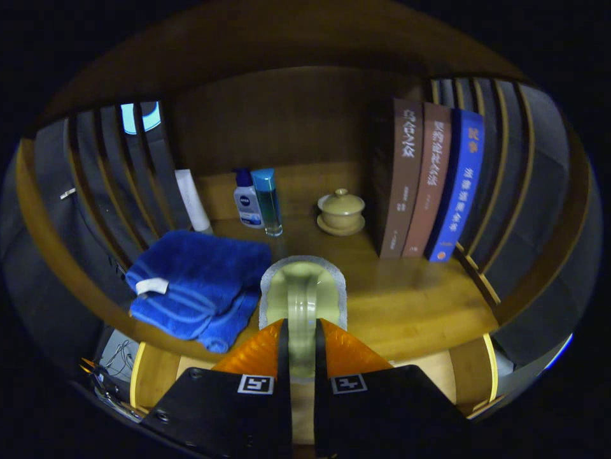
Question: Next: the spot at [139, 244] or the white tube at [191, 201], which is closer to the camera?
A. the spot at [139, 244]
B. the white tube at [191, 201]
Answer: A

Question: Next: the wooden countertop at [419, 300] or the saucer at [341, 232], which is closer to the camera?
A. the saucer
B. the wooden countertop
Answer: B

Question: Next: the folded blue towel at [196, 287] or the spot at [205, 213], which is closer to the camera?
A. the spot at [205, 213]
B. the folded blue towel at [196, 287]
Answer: B

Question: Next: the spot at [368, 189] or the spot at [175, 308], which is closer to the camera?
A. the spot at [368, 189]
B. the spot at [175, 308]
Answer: B

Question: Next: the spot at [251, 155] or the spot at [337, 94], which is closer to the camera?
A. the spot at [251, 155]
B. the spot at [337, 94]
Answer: B

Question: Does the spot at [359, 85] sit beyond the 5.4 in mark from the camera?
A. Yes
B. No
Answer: A

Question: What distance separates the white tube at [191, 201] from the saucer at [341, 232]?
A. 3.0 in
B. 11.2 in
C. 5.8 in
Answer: B

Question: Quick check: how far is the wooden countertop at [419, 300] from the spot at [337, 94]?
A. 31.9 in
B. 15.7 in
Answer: B

